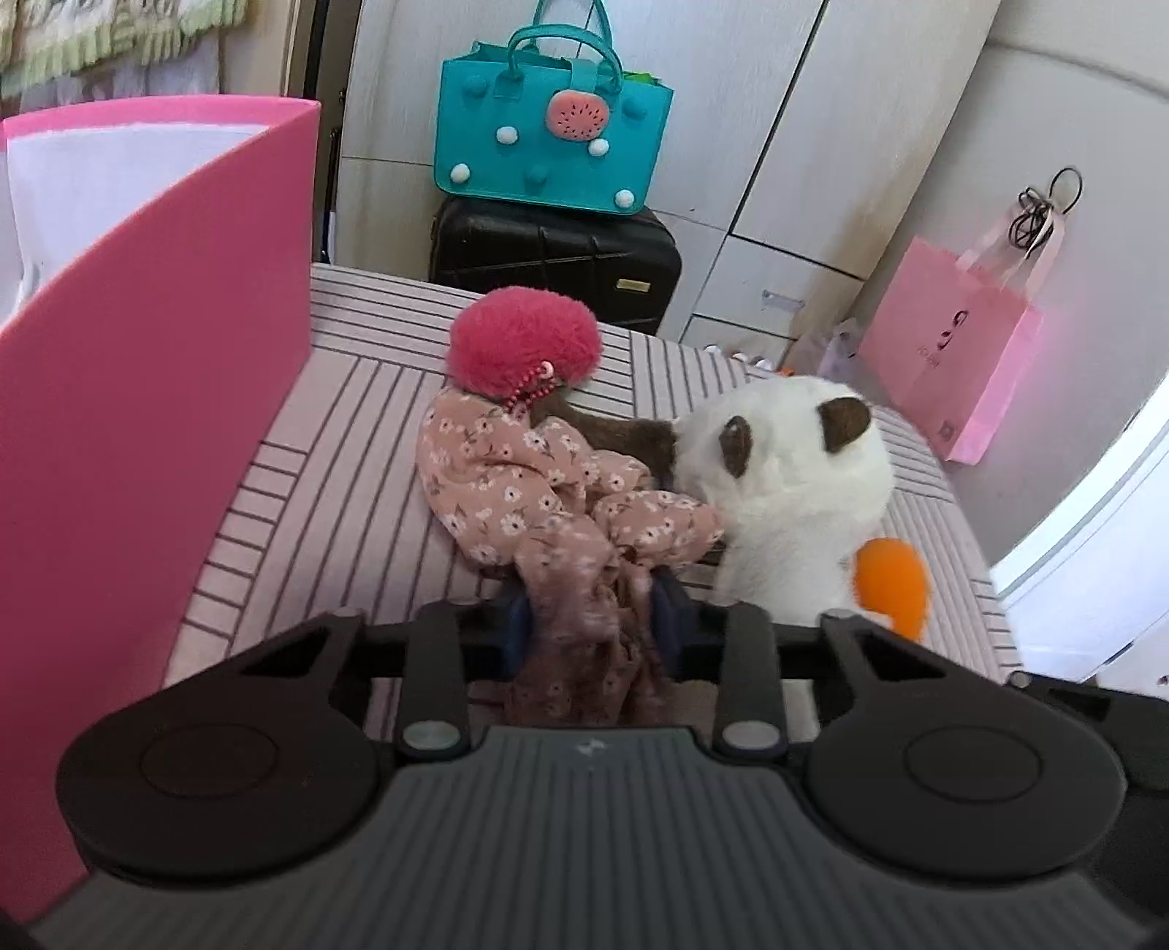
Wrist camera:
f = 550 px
### Which is horizontally closer to the left edge of the image, the red pompom or the orange ball? Format: JSON
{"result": "the red pompom"}

### Which thirds line could the orange ball reach without crossing the centre of the frame: left or right? Format: JSON
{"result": "right"}

### To crop the red pompom out of the photo while keeping the orange ball, which edge should you trim from: bottom or top? Format: JSON
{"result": "top"}

